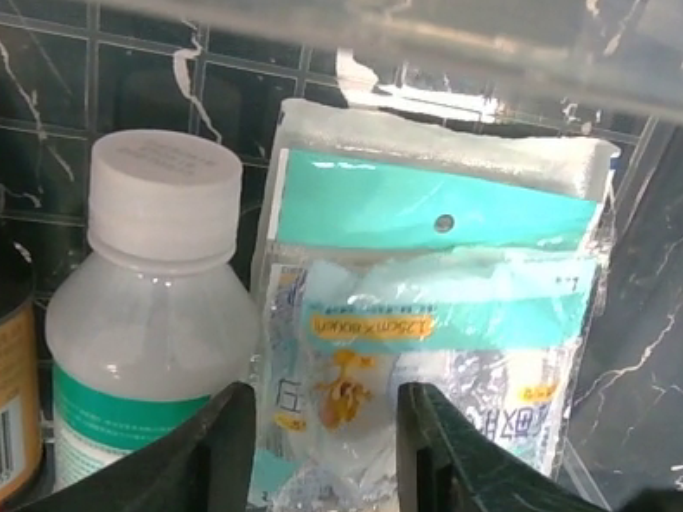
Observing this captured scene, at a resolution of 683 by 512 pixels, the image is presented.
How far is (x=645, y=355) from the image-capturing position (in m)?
0.212

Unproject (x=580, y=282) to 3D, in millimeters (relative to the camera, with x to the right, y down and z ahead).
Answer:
(60, 7, 170)

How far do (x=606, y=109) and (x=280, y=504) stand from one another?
12.6 cm

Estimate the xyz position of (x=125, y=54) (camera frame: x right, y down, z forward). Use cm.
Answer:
(-4.5, -4.2, 14.9)

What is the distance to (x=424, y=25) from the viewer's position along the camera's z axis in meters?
0.154

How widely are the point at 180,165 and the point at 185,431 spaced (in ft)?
0.170

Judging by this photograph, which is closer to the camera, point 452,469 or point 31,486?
point 452,469

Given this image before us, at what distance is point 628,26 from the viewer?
6.31 inches

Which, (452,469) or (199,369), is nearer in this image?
(452,469)

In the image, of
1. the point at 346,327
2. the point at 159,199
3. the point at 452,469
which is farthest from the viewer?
the point at 346,327

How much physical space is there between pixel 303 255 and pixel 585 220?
7.0 cm

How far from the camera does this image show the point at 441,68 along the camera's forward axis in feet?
0.522

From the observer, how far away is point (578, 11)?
157mm

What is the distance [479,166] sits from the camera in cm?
16.0

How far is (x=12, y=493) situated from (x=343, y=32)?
0.426 feet

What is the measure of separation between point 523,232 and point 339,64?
0.188 feet

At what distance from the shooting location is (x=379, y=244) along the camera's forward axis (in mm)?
152

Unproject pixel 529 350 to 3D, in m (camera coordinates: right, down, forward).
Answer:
(0.047, 0.024, 0.168)

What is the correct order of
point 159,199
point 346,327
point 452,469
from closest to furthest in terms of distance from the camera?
1. point 452,469
2. point 159,199
3. point 346,327

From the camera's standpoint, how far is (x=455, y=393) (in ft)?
0.539

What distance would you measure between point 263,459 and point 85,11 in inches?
4.18

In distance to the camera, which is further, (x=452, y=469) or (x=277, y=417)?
(x=277, y=417)

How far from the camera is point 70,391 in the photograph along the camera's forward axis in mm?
139
